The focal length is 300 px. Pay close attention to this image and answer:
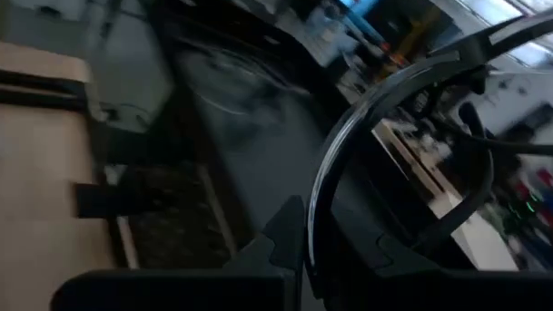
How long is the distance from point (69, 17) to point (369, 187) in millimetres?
2406

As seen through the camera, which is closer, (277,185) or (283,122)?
(277,185)

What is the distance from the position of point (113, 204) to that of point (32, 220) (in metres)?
0.129

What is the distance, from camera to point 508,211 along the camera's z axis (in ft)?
6.856

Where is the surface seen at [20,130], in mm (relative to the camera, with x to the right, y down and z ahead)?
(-470, -47, 550)

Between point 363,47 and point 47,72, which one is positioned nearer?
point 47,72

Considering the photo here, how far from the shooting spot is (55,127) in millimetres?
595

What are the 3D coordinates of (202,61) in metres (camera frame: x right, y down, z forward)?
(-0.073, -0.094, 0.296)

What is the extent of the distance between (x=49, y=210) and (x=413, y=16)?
8.543 feet

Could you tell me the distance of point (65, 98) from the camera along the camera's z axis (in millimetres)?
640

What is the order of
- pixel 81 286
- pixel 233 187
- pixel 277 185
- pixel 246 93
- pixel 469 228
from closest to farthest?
pixel 81 286, pixel 233 187, pixel 277 185, pixel 246 93, pixel 469 228

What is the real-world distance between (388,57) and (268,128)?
7.762 ft

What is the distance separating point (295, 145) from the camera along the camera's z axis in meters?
0.309

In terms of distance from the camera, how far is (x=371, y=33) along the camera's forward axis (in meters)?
2.475

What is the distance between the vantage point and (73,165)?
0.565 meters

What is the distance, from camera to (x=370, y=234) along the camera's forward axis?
73 millimetres

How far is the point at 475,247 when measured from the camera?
3.236 ft

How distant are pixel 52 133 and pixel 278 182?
0.552m

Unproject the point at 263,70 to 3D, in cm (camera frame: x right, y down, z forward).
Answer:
(-1.6, -10.7, 37.1)

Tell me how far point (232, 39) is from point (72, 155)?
0.426 metres

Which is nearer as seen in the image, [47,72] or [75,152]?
[75,152]

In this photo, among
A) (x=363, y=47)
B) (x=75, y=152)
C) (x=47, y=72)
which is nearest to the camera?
(x=75, y=152)

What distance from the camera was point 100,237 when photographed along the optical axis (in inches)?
20.13
